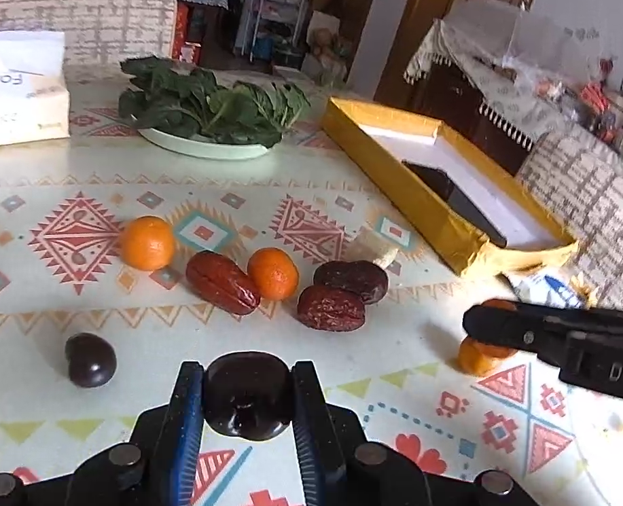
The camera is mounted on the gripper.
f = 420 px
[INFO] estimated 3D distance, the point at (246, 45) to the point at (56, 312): 398.0 cm
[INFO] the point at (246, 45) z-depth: 360.9 cm
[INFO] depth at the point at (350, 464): 7.8 cm
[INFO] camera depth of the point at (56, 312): 20.6 cm
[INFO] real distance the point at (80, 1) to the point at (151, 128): 57.4 cm
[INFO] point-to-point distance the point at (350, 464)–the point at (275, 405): 3.6 cm
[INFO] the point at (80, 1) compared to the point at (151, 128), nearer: The point at (151, 128)
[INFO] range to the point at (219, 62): 331.1 cm
